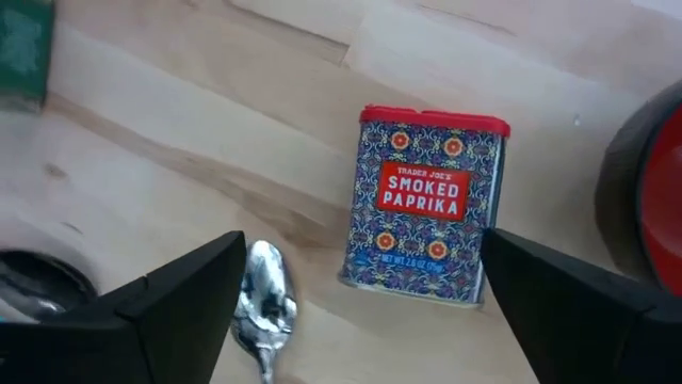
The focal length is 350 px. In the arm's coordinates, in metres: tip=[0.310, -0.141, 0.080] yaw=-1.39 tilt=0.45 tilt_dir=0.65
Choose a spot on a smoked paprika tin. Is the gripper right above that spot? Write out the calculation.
Smoked paprika tin: pixel (429, 153)
Where the gripper would land: (384, 235)
Gap right in the image ~ 0.020 m
Gap up in the image ~ 0.035 m
Image right, in the arm's axes = (cos(yaw), sin(yaw)) = (cos(-1.39), sin(-1.39)) = (0.180, -0.984)
Image up, in the arm's axes = (-sin(yaw), cos(yaw)) = (0.984, 0.180)
Move = gap right * image right + gap up * image up = 0.020 * (0.180, -0.984) + 0.035 * (0.984, 0.180) = (0.038, -0.013) m
Target = tip + move = (0.310, -0.141) + (0.038, -0.013) = (0.348, -0.154) m
Length of the move = sqrt(0.038**2 + (-0.013)**2) = 0.040 m
Lined up (within 0.02 m)? 0.040 >= 0.02, so no
